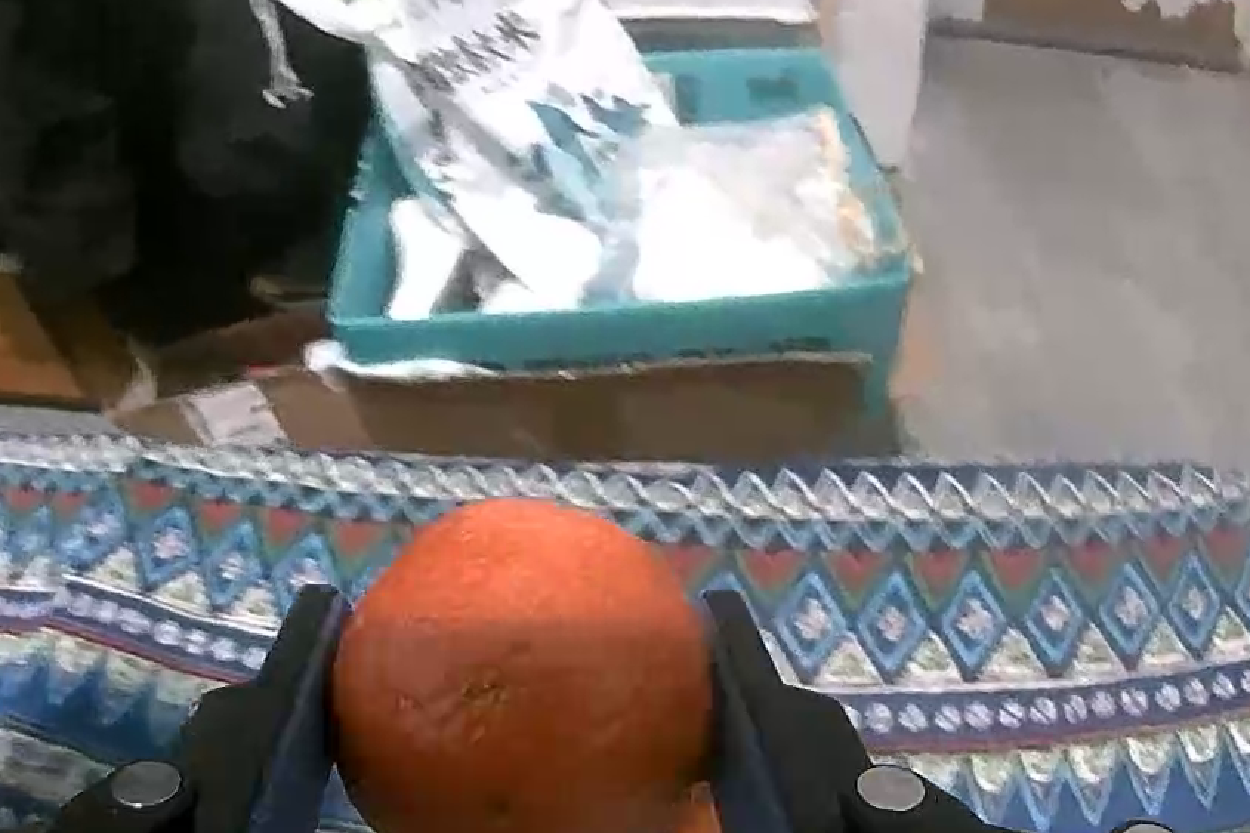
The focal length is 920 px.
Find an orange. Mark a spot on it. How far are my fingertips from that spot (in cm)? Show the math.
Where the fingertips would meet: pixel (525, 640), depth ~ 12.9 cm
Orange: pixel (519, 675), depth ~ 9.2 cm
Ahead = object depth - fingertip depth = 9.2 - 12.9 = -3.7 cm
Right of the fingertips ~ -0.1 cm
Down from the fingertips ~ -0.7 cm
Distance = sqrt(ahead**2 + right**2 + down**2) = sqrt((-3.7)**2 + (-0.1)**2 + (-0.7)**2) = 3.8 cm
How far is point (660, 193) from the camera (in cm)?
54.8
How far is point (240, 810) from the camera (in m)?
0.074
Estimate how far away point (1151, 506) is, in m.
0.331
